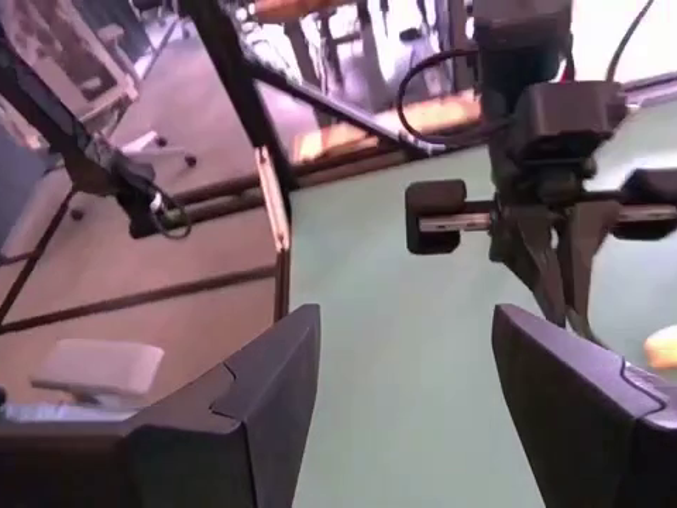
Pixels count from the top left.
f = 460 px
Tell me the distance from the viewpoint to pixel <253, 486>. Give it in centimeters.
I'd estimate 6.2 cm.
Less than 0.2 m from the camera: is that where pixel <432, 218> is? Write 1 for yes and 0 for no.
0
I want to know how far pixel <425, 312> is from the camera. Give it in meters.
Its depth is about 0.535 m.
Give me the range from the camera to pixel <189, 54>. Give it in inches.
152.5 in.
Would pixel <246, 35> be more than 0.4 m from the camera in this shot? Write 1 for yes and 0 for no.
1
